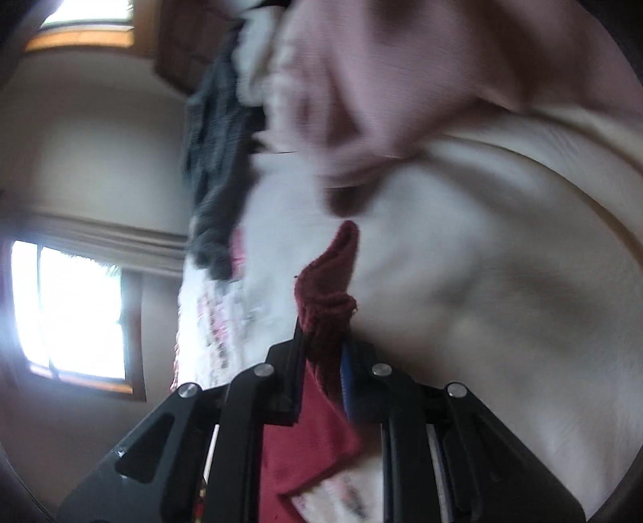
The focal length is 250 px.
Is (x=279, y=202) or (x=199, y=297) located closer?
(x=279, y=202)

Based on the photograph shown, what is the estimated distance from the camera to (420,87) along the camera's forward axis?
0.087 meters

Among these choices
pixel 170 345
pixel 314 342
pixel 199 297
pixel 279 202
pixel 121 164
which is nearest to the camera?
pixel 314 342

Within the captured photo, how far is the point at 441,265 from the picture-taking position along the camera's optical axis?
0.133 meters

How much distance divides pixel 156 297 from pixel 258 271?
171.9 centimetres

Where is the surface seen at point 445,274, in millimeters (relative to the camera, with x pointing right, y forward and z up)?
(71, 130, -6)

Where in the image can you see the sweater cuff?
(328, 290)

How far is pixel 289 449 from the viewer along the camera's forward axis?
233mm

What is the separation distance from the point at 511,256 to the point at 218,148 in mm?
473

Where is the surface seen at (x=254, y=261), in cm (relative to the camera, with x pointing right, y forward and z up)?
(-10.3, 36.0, 0.5)

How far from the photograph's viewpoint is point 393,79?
9.3cm

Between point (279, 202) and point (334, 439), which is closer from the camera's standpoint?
point (334, 439)

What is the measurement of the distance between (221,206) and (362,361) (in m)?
0.454

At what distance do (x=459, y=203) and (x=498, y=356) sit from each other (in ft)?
0.289

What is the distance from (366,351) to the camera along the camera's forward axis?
0.088 meters

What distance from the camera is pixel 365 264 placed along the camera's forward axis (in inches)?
7.25

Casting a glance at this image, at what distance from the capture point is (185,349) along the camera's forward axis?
1014 mm

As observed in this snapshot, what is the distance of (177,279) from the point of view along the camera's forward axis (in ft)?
4.933
